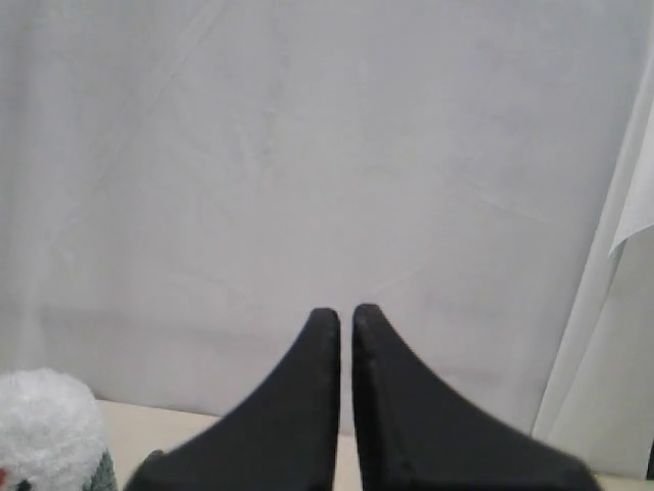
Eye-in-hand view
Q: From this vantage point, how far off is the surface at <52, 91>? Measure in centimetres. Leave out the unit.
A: 67.2
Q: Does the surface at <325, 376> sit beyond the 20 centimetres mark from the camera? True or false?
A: false
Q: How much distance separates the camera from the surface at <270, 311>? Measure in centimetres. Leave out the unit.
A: 71.7
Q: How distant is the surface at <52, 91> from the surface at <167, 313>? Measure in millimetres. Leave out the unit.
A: 334
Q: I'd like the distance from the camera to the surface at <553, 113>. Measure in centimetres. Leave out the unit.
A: 68.4
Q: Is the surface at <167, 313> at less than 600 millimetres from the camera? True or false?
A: false
